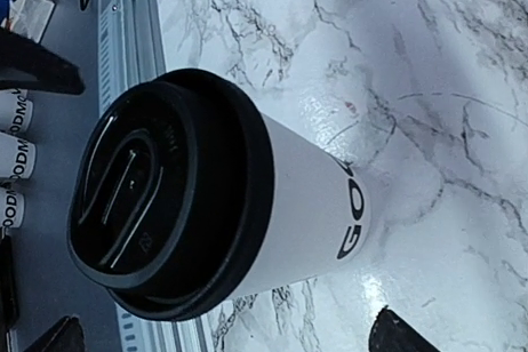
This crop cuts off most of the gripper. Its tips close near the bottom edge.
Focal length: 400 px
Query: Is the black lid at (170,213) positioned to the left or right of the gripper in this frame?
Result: left
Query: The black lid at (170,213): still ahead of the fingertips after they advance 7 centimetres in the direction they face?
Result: no
